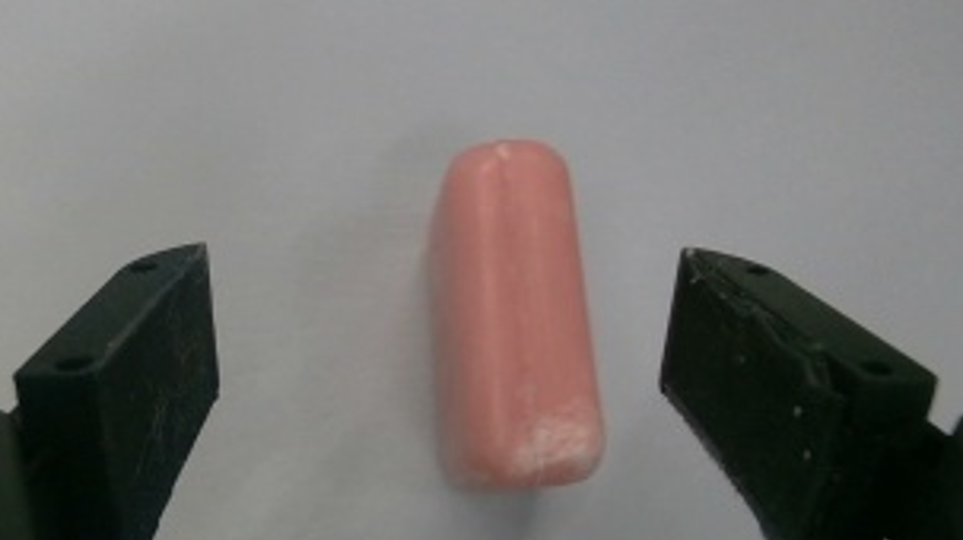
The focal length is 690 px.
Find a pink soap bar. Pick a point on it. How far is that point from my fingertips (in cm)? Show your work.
Where the fingertips would meet: at (428, 278), depth ≈ 10.8 cm
Pink soap bar: at (522, 417), depth ≈ 13.7 cm
Ahead = object depth - fingertip depth = 13.7 - 10.8 = 2.9 cm
Right of the fingertips ≈ 2.0 cm
Down from the fingertips ≈ 2.6 cm
Total distance = √(ahead² + right² + down²) = √(2.9² + 2.0² + 2.6²) = 4.4 cm
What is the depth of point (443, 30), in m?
0.223
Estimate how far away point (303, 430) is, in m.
0.187
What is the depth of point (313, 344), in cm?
19.4
